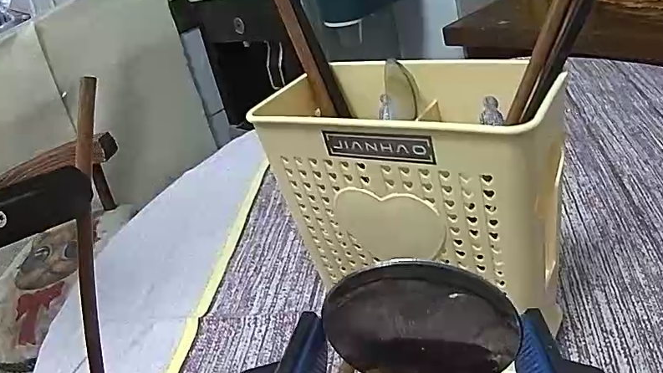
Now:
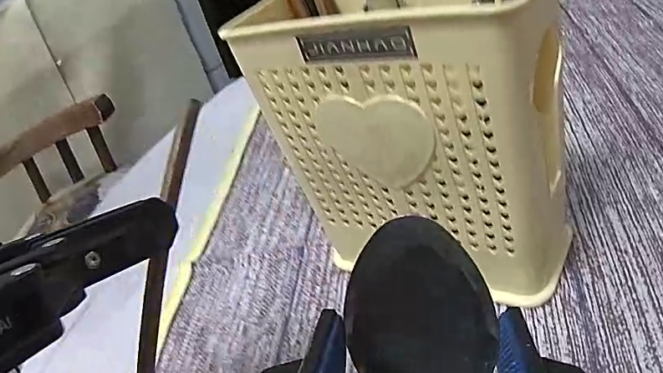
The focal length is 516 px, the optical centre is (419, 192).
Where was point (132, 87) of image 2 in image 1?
[135, 126]
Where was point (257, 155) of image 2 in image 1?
[263, 216]
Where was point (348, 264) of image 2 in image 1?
hidden
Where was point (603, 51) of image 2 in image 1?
[598, 131]
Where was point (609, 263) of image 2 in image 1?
[595, 343]
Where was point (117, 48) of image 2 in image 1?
[122, 85]
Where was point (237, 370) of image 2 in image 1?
out of view
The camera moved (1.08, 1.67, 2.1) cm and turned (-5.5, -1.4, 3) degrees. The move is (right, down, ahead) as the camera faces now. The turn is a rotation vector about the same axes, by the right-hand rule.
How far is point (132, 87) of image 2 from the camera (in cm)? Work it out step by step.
Same point in image 1: (135, 126)
Lens distortion: too large to triangulate
Depth ≈ 92.9 cm
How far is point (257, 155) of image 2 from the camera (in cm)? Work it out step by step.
Same point in image 1: (263, 216)
Lens distortion: small
Corrected for the turn = (263, 216) rotated by (5.5, 1.4, -3) degrees = (277, 174)
Parallax in x = 277 − 257 = 20 px
Pixels from centre = 277 − 419 = -142 px
Depth = (focal length × move right − pixels from centre × move ahead) ÷ parallax = (516 × 1.08 − (-142) × 2.1) ÷ 20 = (557.28 − (-298.2)) ÷ 20 = 855.48 ÷ 20 = 42.8 cm
